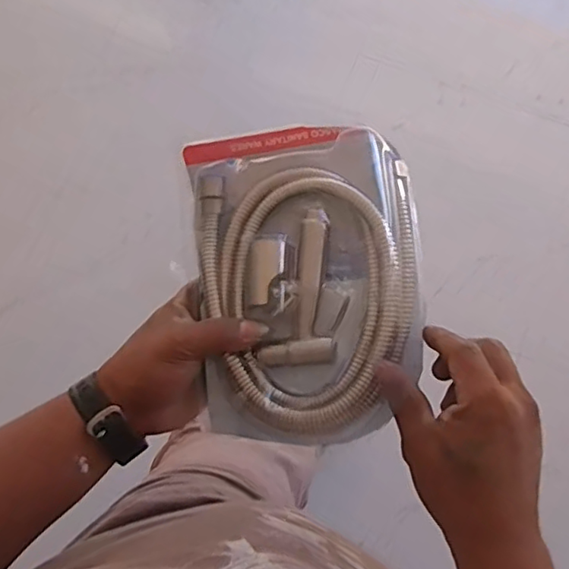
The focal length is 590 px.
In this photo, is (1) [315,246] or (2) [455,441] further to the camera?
(1) [315,246]

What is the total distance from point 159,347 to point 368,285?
15.1cm

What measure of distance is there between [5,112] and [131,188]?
364mm

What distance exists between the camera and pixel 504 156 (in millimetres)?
1421

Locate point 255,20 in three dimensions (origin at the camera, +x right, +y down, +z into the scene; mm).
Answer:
(-71, -679, 1536)

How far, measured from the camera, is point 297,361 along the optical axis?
420mm

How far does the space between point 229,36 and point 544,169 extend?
853 millimetres

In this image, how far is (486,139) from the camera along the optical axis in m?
1.440

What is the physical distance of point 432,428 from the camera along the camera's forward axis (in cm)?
36.2

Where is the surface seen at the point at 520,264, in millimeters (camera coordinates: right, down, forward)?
(573, -48, 1398)

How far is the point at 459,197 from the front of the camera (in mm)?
1425

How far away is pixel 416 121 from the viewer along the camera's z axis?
4.792 ft

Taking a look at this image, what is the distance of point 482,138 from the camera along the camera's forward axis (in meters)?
1.441

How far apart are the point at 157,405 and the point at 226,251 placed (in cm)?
12.4

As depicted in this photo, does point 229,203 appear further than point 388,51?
No

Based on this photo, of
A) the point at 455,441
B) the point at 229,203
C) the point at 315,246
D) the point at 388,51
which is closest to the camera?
the point at 455,441

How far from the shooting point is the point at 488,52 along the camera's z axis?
4.895 ft

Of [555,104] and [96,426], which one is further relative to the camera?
[555,104]

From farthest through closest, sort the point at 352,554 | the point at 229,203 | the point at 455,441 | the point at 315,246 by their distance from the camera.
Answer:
1. the point at 229,203
2. the point at 315,246
3. the point at 352,554
4. the point at 455,441

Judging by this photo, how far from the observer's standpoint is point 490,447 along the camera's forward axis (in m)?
0.333

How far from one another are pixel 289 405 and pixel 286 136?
0.659ft

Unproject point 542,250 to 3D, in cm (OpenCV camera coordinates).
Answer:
(62.7, -8.3, 140.0)
